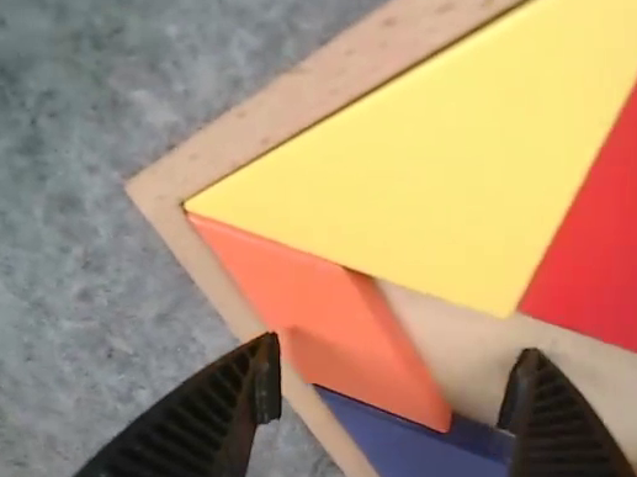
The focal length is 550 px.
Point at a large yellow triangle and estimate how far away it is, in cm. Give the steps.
Pixel: (435, 187)
Edges: (424, 63), (538, 260)
Size in the image = √((538 − 424)² + (260 − 63)²) = 228 px
Actual size ≈ 3.9 cm
Distance = focal length × actual size ÷ size in the image = 550 × 3.9 ÷ 228 = 9.4 cm
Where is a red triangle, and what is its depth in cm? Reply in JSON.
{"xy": [619, 277], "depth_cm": 9.3}
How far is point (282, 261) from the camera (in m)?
0.117
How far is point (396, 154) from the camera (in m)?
0.094
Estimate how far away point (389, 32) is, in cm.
8.5
